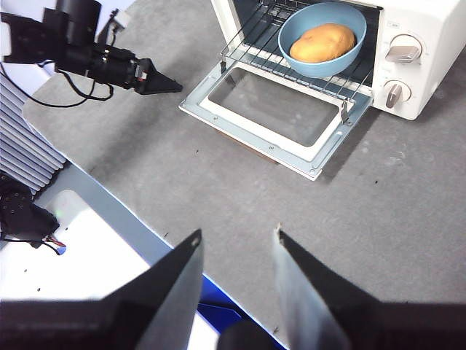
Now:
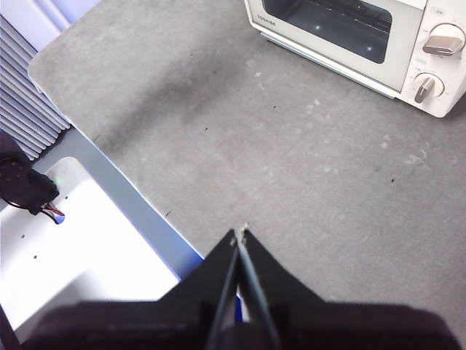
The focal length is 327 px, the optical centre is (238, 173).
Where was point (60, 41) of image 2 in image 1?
[51, 83]
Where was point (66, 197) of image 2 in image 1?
[66, 229]
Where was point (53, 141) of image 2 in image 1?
[47, 181]
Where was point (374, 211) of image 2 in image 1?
[362, 212]
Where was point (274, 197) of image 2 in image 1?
[267, 209]
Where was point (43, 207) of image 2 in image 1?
[44, 240]
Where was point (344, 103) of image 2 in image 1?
[324, 116]
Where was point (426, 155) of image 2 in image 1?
[404, 156]
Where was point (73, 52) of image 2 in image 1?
[65, 92]
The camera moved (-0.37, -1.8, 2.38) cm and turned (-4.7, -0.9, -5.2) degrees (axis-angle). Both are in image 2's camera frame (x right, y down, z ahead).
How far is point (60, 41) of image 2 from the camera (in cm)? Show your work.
In image 1: (51, 83)
Lens distortion: small
Corrected for the turn = (51, 83) rotated by (4.7, 0.9, 5.2) degrees = (63, 37)
Disparity in y = 37 - 41 = -4 px, too small to triangulate
Depth ≈ 76.1 cm
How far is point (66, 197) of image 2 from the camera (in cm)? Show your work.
In image 1: (66, 229)
Lens distortion: small
Corrected for the turn = (66, 229) rotated by (4.7, 0.9, 5.2) degrees = (71, 186)
Disparity in y = 186 - 197 = -11 px
Pixels from centre = 186 - 173 = 13 px
Depth = (focal length × move down - pixels from centre × move ahead) / disparity = (327 × (-1.8) - 13 × 2.38) / (-11) = (-588.6 - 30.94) / (-11) = -619.54 / (-11) = 56.3 cm
